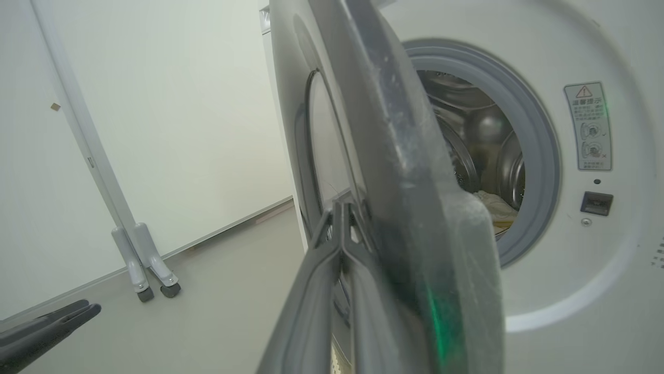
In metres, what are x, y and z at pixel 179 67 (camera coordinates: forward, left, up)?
(0.816, 0.495, 0.389)

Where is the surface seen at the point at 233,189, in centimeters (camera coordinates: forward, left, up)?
(102.7, 39.6, -1.2)

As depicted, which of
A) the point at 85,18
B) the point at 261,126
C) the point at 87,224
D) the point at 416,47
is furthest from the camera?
the point at 261,126

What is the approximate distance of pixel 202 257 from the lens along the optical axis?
1.015 metres

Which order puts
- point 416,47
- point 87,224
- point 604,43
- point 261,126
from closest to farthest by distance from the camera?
1. point 604,43
2. point 416,47
3. point 87,224
4. point 261,126

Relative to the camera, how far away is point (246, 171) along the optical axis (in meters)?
1.046

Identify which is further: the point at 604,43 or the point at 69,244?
the point at 69,244

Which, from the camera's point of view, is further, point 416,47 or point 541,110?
point 416,47

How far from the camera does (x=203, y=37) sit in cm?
84.1

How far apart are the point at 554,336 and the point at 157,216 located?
3.379ft

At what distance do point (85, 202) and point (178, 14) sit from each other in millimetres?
642

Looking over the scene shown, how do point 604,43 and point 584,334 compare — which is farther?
point 584,334

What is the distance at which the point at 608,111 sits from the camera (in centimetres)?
18.4

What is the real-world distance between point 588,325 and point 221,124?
103.2 centimetres

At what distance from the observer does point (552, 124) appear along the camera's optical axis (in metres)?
0.212

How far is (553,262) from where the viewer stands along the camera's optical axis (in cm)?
24.9

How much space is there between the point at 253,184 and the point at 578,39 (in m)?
1.044

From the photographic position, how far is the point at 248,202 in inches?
42.71

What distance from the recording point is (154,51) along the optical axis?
760 millimetres

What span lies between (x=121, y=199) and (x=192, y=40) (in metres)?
0.559

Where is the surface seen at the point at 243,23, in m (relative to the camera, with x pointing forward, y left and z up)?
(0.913, 0.322, 0.595)

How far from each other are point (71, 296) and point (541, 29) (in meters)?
1.230

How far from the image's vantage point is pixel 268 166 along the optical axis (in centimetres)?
110.6
